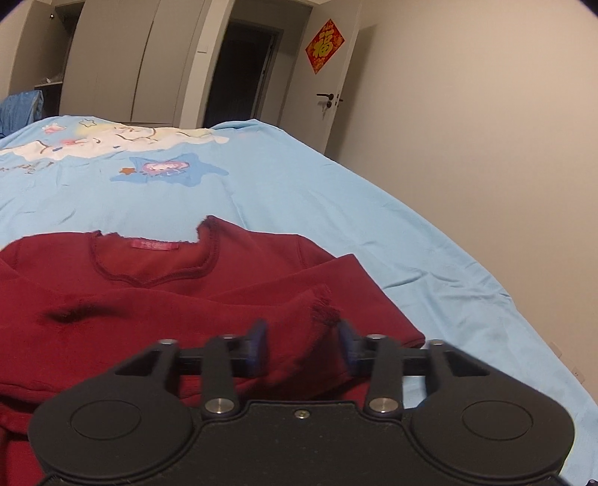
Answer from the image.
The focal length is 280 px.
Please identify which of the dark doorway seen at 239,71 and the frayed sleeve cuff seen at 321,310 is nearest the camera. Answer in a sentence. Of the frayed sleeve cuff seen at 321,310 and the dark doorway seen at 239,71, the one nearer the lens is the frayed sleeve cuff.
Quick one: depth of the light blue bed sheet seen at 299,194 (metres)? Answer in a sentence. The distance between the lens and the light blue bed sheet seen at 299,194 is 0.527 m.
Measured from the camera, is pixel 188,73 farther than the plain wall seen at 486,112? Yes.
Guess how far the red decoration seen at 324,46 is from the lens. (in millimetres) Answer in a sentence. The camera is separated from the red decoration seen at 324,46 by 1876 mm.
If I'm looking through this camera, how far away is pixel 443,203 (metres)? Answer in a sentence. Pixel 443,203 appears at a camera distance of 1.515 m.
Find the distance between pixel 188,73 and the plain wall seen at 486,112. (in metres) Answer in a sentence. The plain wall seen at 486,112 lies at a distance from pixel 188,73 of about 2.368 m.
